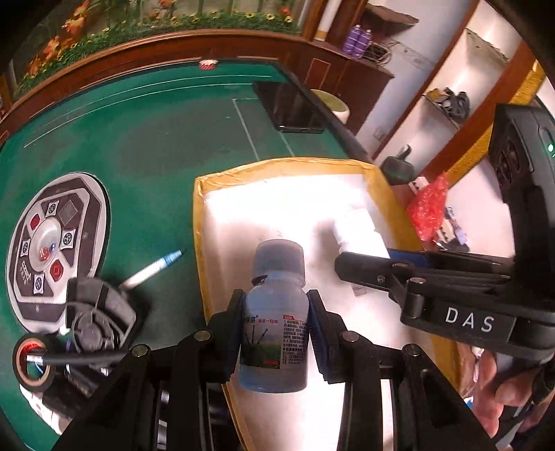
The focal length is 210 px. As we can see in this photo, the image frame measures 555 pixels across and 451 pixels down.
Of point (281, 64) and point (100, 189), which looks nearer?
point (100, 189)

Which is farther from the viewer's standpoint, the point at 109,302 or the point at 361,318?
the point at 361,318

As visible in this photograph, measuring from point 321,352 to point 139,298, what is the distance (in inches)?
5.66

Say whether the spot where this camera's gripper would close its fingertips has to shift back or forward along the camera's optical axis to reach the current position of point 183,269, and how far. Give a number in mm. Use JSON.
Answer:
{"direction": "forward", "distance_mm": 32}

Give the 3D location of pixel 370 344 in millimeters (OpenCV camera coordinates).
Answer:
(38, 41, 69)

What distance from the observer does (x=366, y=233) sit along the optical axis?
138mm

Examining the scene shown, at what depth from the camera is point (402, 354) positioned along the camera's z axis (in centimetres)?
6.4

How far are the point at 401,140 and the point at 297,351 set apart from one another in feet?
4.291

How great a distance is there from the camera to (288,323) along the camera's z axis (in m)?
0.090

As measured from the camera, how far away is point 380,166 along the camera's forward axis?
117.4 cm

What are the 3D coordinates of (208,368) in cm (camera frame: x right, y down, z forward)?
(-2.3, 4.6, 6.4)

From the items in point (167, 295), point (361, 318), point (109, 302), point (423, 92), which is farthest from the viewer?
point (423, 92)

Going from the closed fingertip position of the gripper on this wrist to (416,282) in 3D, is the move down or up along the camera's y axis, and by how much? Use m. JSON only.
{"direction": "up", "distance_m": 0.018}

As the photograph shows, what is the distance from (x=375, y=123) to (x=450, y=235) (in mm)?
941

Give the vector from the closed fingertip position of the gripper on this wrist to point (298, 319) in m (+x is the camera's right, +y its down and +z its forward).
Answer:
(0.011, 0.002, -0.037)

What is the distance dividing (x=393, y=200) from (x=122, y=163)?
30.4 cm

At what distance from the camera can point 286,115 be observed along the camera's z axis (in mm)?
276

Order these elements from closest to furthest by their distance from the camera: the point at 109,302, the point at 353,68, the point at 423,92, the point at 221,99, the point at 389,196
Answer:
1. the point at 109,302
2. the point at 389,196
3. the point at 221,99
4. the point at 423,92
5. the point at 353,68

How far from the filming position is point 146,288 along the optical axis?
148 millimetres

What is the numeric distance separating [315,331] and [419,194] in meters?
0.953

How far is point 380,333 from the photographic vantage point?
0.167 metres

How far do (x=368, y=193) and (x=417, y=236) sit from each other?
7.5 centimetres

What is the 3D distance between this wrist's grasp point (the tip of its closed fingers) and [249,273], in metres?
0.045

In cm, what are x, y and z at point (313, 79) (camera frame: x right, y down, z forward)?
(23.3, -95.2, 99.4)

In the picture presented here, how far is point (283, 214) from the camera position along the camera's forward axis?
0.199 meters

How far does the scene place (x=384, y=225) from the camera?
0.674ft

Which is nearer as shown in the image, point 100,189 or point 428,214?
point 100,189
